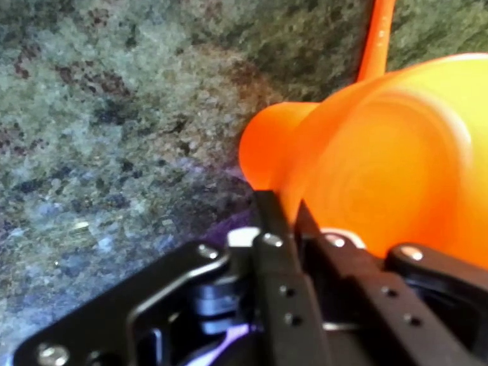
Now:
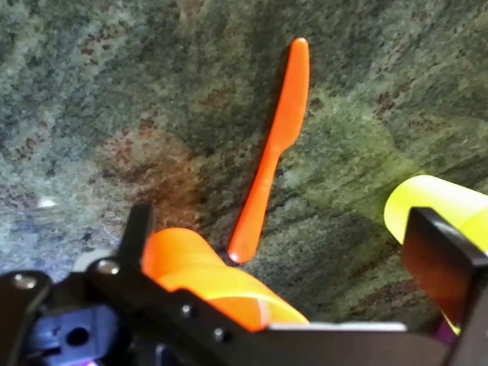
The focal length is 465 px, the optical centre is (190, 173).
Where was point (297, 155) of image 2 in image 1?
[413, 2]
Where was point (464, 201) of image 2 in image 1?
out of view
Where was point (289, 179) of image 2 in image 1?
[405, 35]
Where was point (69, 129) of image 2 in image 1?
out of view
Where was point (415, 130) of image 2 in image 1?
out of view
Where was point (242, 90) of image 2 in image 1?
out of view
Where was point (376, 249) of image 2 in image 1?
out of view
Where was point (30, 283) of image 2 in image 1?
on the gripper
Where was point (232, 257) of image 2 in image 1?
hidden
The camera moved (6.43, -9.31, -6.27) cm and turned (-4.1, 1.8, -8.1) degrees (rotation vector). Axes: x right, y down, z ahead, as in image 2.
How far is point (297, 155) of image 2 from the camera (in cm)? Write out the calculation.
In image 1: (413, 2)
Lens distortion: small
Corrected for the turn = (413, 2) rotated by (4.1, -1.8, 8.1) degrees = (425, -1)
Disparity in y = -1 - 155 = -156 px
Pixels from centre = -1 - 173 = -174 px
Depth = (focal length × move down - pixels from centre × move ahead) / disparity = (465 × (-9.31) - (-174) × (-6.27)) / (-156) = (-4329.15 - 1090.98) / (-156) = -5420.13 / (-156) = 34.7 cm
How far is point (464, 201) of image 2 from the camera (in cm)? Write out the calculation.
In image 1: out of view, so can't triangulate
Depth by eye ≈ 32.3 cm
